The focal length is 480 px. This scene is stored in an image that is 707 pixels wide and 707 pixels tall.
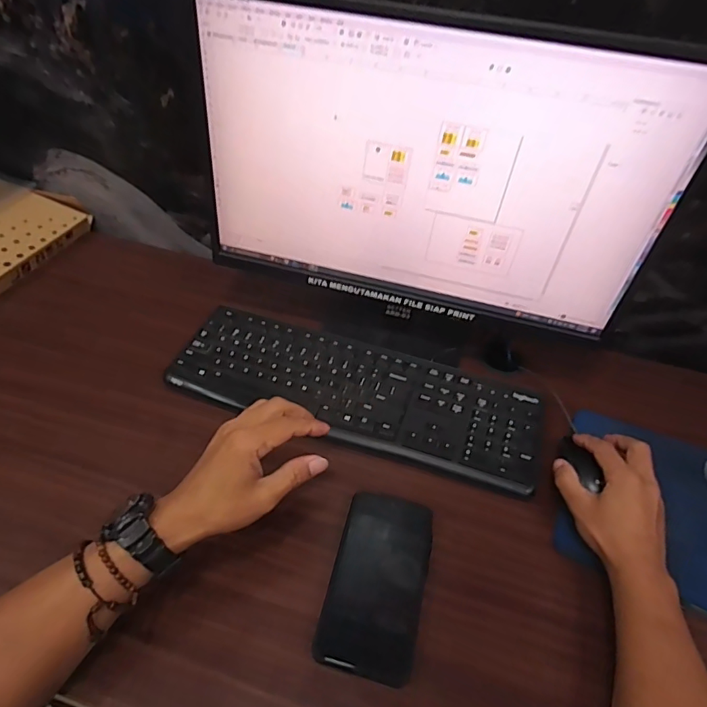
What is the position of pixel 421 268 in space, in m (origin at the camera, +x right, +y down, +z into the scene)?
(0.079, -0.095, 0.580)

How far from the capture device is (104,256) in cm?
77.3

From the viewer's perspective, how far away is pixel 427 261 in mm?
574

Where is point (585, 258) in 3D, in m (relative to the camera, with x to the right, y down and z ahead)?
(0.246, -0.096, 0.533)

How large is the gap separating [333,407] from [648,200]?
14.64 inches

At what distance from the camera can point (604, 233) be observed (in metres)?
0.514

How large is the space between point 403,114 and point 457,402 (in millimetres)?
305

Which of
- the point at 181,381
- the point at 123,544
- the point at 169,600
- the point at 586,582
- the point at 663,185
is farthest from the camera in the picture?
the point at 181,381

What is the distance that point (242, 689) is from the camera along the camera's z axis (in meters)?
0.345

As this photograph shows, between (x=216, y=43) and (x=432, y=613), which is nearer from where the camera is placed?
(x=432, y=613)

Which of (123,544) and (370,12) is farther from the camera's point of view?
(370,12)

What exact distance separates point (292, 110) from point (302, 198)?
0.089 m

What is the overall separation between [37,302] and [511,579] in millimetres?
699

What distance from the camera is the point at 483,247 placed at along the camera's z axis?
1.813 ft

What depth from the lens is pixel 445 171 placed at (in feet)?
1.696

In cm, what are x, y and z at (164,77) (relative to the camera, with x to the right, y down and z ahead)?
(-25.3, -36.2, 67.4)

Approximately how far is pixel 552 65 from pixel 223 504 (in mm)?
460

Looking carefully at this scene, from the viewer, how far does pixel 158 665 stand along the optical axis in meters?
0.350

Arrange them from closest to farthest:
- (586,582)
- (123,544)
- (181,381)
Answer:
(123,544)
(586,582)
(181,381)

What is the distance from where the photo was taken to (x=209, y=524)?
358mm

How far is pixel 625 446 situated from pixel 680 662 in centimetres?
21.2

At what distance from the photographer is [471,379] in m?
0.597
